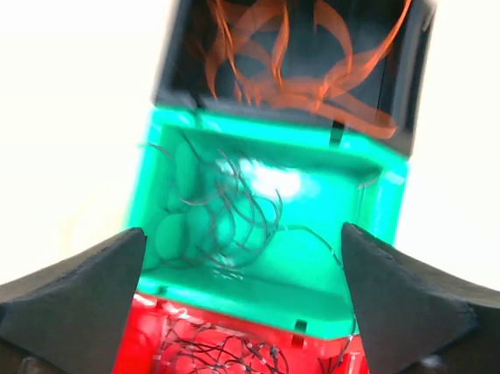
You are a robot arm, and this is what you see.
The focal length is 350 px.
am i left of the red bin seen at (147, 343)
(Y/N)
N.
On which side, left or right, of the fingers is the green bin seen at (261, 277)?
Right.
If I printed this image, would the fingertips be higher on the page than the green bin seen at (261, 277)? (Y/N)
Y.
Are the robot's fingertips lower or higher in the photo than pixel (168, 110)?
Lower.
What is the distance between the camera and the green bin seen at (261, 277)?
0.282 m.
